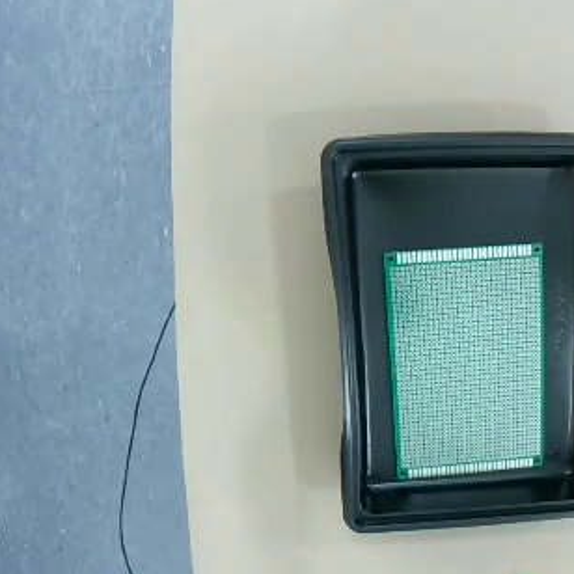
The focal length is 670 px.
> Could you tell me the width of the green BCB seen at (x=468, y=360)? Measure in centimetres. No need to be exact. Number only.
8
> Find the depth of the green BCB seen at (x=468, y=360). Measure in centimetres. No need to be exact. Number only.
33
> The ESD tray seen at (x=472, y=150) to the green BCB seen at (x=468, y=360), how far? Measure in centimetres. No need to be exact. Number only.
11
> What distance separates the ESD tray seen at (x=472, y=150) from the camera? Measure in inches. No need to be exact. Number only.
11
